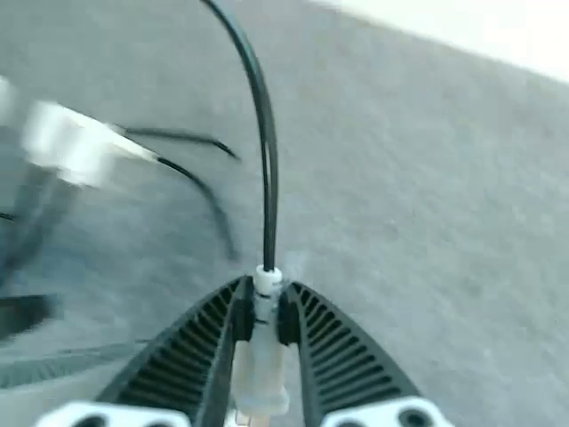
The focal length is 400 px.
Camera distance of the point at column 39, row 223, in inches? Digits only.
12.9

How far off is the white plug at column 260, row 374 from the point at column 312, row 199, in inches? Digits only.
8.0

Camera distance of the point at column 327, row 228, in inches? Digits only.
12.2

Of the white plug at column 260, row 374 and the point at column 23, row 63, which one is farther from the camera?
point at column 23, row 63

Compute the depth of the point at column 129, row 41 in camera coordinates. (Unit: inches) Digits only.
16.5

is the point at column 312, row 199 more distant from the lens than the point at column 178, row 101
No

